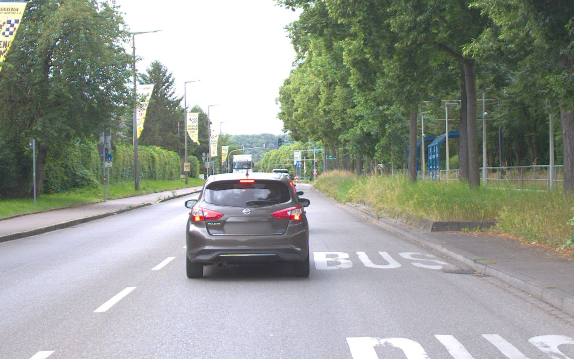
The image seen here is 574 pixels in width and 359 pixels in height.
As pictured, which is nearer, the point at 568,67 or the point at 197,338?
the point at 197,338

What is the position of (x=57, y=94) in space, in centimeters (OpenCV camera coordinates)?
(-1045, -383, 5636)

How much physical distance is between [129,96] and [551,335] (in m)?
47.9

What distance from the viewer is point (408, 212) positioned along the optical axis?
3687cm

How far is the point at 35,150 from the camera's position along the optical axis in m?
60.7

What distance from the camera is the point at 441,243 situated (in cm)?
2530

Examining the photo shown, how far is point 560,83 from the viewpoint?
25283 millimetres

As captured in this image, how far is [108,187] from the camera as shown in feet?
236

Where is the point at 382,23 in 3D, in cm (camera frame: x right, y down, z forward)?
(249, -405, 3234)

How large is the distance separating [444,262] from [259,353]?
10482 millimetres

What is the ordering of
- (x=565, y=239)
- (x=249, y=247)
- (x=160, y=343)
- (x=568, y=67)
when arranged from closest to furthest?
(x=160, y=343), (x=249, y=247), (x=565, y=239), (x=568, y=67)

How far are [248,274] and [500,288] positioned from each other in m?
3.97

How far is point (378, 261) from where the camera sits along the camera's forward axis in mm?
20616

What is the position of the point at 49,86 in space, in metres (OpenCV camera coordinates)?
(-10.87, -4.21, 56.53)

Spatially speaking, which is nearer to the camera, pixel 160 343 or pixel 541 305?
pixel 160 343

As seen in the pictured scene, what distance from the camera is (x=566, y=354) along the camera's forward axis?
10417 millimetres

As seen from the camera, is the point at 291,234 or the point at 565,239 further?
the point at 565,239

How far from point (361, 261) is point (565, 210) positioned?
15.3 feet

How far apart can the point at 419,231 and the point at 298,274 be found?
11.9 meters

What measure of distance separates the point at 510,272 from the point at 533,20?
6.68 metres

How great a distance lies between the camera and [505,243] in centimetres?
2362

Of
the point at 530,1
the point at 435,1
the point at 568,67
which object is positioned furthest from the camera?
the point at 435,1

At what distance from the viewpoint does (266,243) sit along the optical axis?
54.9ft
